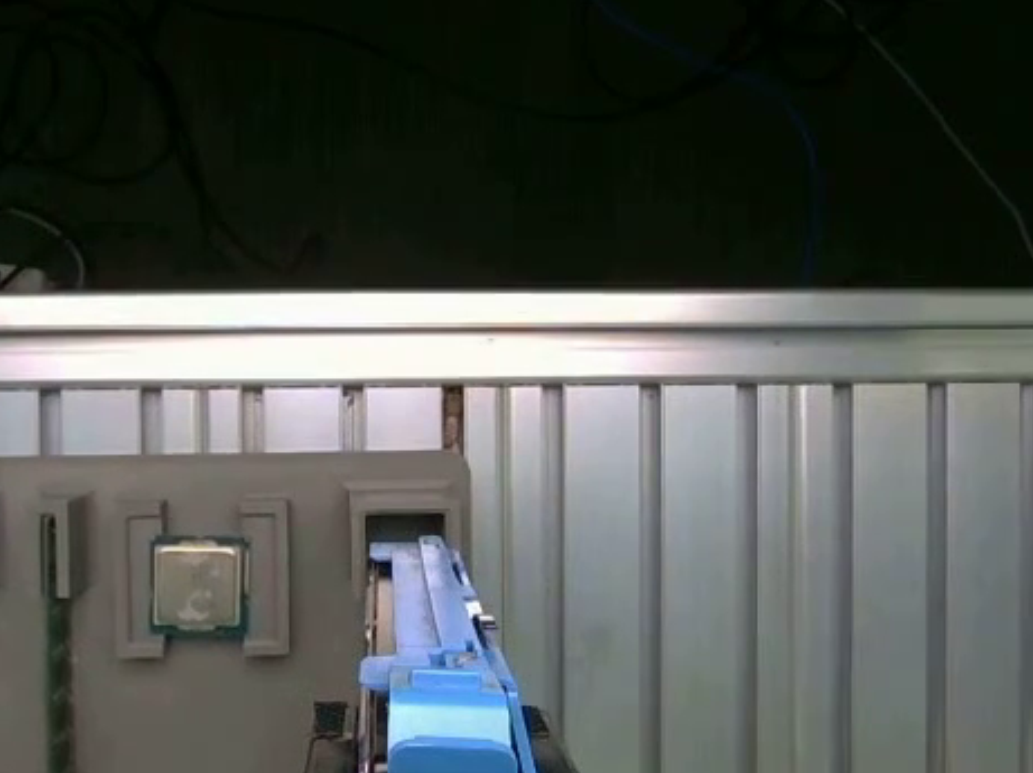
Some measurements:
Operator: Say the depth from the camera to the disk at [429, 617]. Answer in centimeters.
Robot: 19.3 cm
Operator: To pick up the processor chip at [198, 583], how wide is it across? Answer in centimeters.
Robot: 3.5 cm
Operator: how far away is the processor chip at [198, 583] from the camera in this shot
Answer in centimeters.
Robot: 32.9 cm
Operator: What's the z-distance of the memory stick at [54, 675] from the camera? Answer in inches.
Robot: 12.7 in
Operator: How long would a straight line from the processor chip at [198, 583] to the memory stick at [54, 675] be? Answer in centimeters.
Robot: 6.1 cm
